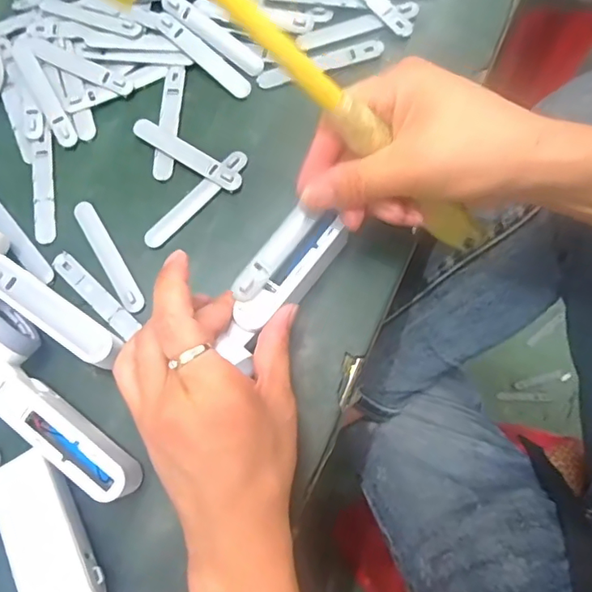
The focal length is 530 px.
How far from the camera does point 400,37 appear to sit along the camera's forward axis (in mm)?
411

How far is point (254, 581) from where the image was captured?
0.26 meters

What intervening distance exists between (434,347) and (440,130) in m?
0.21

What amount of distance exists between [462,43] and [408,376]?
0.865ft

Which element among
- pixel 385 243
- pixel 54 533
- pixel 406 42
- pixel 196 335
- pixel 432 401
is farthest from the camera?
pixel 432 401

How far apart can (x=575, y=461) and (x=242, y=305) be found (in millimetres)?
440

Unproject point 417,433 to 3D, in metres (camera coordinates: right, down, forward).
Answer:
(0.110, 0.127, 0.489)

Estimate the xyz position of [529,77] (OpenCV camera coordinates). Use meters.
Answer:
(0.357, -0.336, 0.870)

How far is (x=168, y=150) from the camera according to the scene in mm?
387

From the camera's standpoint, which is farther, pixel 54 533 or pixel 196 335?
pixel 54 533

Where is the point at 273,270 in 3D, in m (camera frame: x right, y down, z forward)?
(-0.014, -0.014, 0.312)

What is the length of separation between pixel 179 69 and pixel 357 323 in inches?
9.38

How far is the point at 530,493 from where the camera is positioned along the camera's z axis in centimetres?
43.5

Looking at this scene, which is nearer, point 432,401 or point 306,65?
point 306,65

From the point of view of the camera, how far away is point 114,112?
40.1 centimetres

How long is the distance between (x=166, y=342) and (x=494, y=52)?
32.9 centimetres

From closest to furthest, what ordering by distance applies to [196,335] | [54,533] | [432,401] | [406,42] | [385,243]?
[196,335] < [54,533] < [385,243] < [406,42] < [432,401]

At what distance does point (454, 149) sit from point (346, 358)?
0.14m

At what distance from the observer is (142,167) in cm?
39.1

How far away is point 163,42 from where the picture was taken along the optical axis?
0.41 meters

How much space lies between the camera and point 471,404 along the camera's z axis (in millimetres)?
522

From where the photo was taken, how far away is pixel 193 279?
14.62 inches

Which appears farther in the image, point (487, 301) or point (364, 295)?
point (487, 301)
